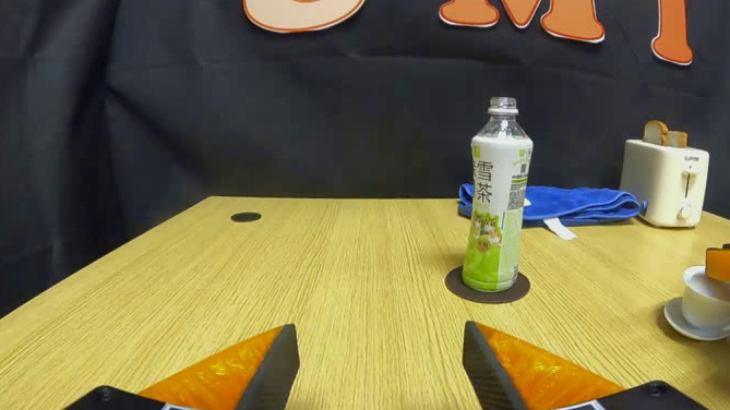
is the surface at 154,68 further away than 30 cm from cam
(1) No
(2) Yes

2

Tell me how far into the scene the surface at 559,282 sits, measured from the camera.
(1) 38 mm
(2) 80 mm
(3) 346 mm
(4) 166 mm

3

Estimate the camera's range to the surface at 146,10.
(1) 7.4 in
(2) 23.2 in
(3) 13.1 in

2

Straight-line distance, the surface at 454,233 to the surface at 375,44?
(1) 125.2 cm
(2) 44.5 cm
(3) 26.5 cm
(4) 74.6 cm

2

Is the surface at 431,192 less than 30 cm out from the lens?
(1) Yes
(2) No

2

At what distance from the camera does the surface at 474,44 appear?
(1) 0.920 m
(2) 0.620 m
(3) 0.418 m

2

